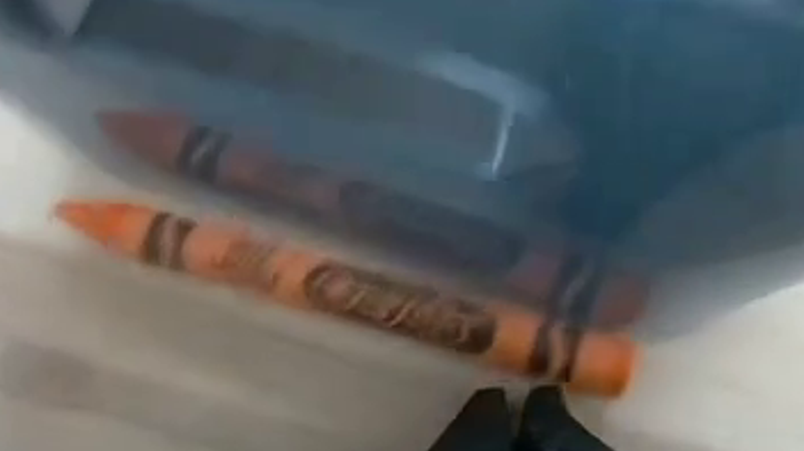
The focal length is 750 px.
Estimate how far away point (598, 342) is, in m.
0.113
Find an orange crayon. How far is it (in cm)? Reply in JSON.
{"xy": [342, 289], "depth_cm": 11.5}
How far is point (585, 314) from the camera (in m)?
0.113
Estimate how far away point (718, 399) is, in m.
0.113
